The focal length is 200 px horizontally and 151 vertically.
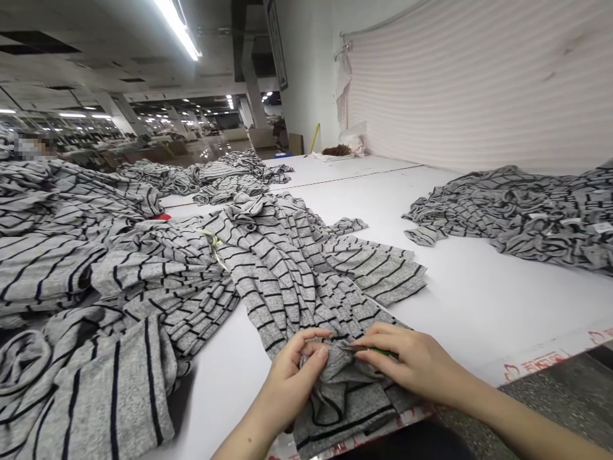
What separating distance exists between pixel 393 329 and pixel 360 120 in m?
2.303

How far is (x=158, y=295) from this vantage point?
39.2cm

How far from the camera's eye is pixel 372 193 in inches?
40.52

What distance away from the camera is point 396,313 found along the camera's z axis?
41.0 centimetres

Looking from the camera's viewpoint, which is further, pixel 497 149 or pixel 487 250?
pixel 497 149

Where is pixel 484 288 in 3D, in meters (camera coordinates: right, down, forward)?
(0.407, 0.177, 0.450)

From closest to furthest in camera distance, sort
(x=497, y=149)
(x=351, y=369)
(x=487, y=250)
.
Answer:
(x=351, y=369) → (x=487, y=250) → (x=497, y=149)

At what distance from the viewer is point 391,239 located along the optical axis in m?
0.644

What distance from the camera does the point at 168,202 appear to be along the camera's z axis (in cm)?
120.9

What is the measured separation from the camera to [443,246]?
1.980 feet

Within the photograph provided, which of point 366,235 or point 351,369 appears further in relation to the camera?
point 366,235

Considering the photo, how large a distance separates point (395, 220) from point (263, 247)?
1.846 ft

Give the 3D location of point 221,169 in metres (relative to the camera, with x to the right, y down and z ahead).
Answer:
(-0.555, -0.523, 1.301)

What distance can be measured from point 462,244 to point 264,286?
0.608 m

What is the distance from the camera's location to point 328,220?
79.4 centimetres

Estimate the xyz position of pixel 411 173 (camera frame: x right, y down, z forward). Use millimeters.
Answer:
(697, -498, 1313)

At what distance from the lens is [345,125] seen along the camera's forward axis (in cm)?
210.9

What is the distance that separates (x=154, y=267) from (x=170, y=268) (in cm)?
3.0

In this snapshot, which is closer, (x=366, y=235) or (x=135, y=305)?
(x=135, y=305)

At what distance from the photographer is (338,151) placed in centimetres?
182.0

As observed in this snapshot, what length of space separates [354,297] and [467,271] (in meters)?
0.321

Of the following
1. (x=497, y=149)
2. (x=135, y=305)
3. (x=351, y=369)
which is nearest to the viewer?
(x=351, y=369)

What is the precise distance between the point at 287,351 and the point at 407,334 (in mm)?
153
